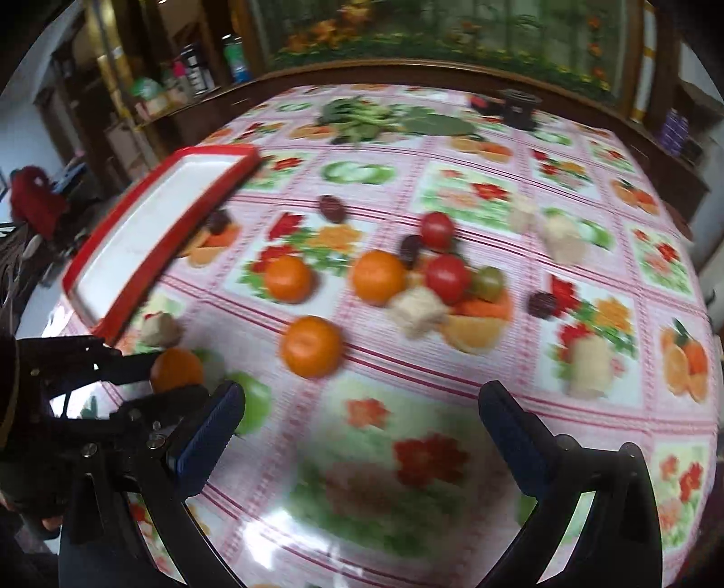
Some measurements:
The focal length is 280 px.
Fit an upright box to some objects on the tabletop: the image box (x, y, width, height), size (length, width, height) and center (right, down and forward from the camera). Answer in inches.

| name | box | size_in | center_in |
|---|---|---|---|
| beige food chunk | [387, 286, 61, 53] | [1.1, 0.8, 1.1] | [1.3, 0.5, 6.4] |
| green cherry tomato | [473, 266, 32, 37] | [0.8, 0.7, 0.8] | [3.3, -0.2, 6.8] |

